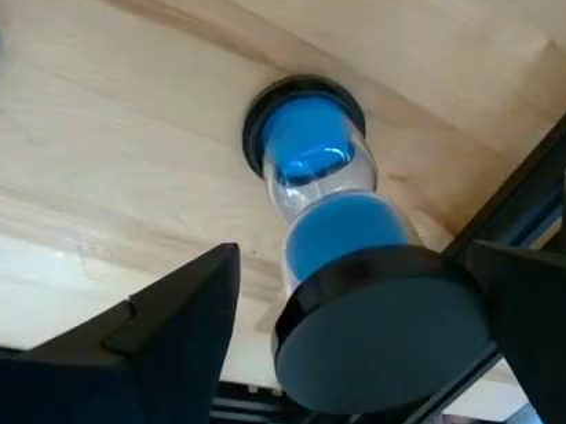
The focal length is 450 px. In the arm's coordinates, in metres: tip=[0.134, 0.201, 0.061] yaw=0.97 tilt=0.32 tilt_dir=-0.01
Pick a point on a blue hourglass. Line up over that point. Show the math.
Blue hourglass: at (322, 209)
Spot straight below the gripper: (361, 263)
Gap right in the picture ≈ -0.009 m
Gap up in the picture ≈ 0.015 m
Picture right, in the arm's axes = (cos(yaw), sin(yaw)) = (cos(0.97), sin(0.97)) = (0.565, 0.825)
Picture up, in the arm's axes = (-sin(yaw), cos(yaw)) = (-0.825, 0.565)
Move = gap right × picture right + gap up × picture up = -0.009 × (0.565, 0.825) + 0.015 × (-0.825, 0.565) = (-0.017, 0.001) m
Target = tip + move = (0.134, 0.201) + (-0.017, 0.001) = (0.117, 0.202) m
Length of the move = √((-0.017)² + 0.001²) = 0.017 m
Lined up already (within 0.02 m)? 0.017 < 0.02, so yes
